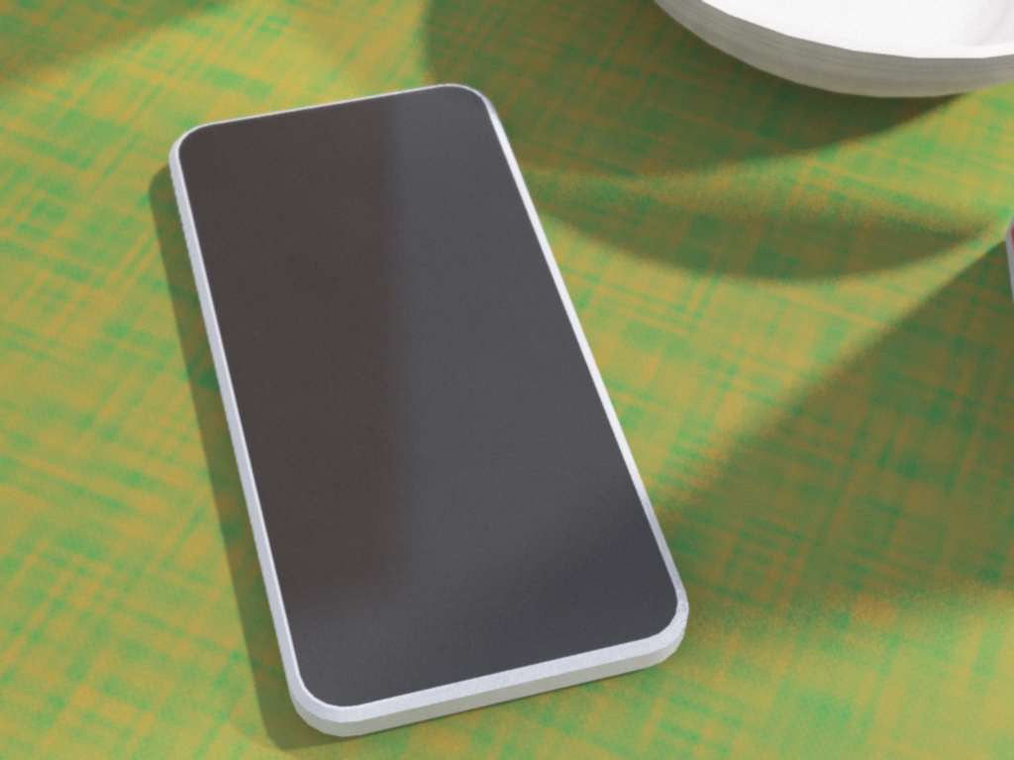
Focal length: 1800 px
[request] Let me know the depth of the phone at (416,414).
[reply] About 0.334 m
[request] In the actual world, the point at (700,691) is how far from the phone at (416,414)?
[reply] About 0.073 m
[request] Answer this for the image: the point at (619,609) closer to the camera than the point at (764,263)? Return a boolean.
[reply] True
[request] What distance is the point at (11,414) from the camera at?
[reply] About 0.341 m
